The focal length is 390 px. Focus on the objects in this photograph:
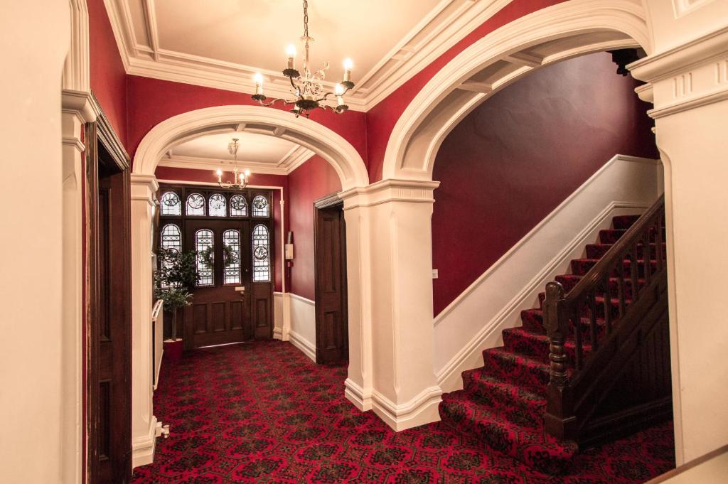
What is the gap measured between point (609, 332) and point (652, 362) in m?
0.57

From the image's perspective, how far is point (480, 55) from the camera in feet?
8.59

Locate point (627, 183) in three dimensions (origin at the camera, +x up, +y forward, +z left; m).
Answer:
(0.81, 5.41, -3.62)

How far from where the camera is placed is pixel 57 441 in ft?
3.22

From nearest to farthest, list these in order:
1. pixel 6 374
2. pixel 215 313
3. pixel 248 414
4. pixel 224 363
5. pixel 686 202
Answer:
pixel 6 374 < pixel 686 202 < pixel 248 414 < pixel 224 363 < pixel 215 313

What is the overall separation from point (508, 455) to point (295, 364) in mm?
3316

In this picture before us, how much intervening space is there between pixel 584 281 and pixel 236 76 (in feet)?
11.0

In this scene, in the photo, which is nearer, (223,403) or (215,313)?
(223,403)

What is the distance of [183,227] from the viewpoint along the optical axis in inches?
270

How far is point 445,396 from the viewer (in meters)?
3.87

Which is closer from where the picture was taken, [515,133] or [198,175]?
[515,133]

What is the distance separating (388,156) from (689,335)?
272cm

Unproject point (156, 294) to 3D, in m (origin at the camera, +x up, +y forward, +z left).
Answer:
(-0.79, 5.87, 3.09)

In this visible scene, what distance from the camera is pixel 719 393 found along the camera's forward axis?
4.31 ft

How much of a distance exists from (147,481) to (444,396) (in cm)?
258

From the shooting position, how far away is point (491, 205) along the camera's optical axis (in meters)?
4.29

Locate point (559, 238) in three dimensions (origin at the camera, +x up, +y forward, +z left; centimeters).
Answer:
(4, 468, -233)

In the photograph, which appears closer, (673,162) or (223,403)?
(673,162)

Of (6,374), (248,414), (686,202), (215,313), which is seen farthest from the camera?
(215,313)

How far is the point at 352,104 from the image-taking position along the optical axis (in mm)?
4035

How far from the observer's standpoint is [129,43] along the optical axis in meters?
2.90

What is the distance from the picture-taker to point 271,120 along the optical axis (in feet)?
12.0

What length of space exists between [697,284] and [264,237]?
268 inches
